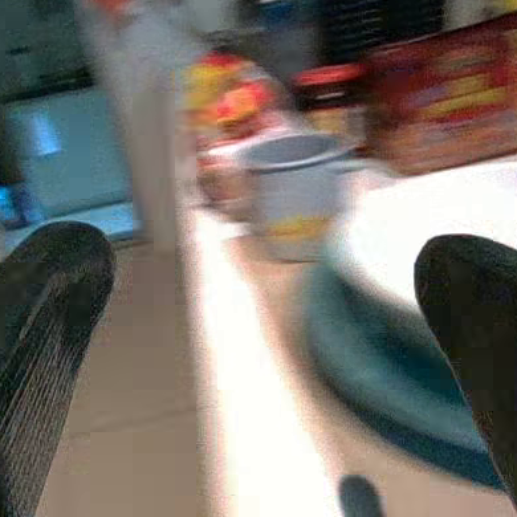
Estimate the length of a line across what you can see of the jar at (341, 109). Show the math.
True span ≈ 6.8 cm
Endpoints: (298, 109), (366, 109)
Span in the image = 366 − 298 = 68 px
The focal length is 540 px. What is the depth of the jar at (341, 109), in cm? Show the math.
Distance = focal length × true span ÷ span in the image = 540 × 6.8 ÷ 68 = 54.0 cm
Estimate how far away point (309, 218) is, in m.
0.394
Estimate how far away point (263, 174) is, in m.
0.390
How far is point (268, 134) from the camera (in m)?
0.502
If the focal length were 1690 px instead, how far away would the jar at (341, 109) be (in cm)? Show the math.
Distance = focal length × true span ÷ span in the image = 1690 × 6.8 ÷ 68 = 169.0 cm
